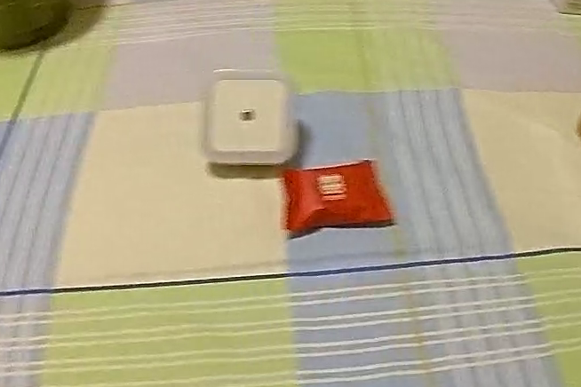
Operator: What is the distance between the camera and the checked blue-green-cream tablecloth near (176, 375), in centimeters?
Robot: ~34.7 cm
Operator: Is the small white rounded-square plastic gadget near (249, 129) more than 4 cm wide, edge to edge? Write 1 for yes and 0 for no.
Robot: 1
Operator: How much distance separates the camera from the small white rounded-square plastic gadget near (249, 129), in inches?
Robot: ~16.7 in
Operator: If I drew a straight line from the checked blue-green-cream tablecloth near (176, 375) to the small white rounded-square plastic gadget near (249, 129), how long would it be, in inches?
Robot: ~6.8 in
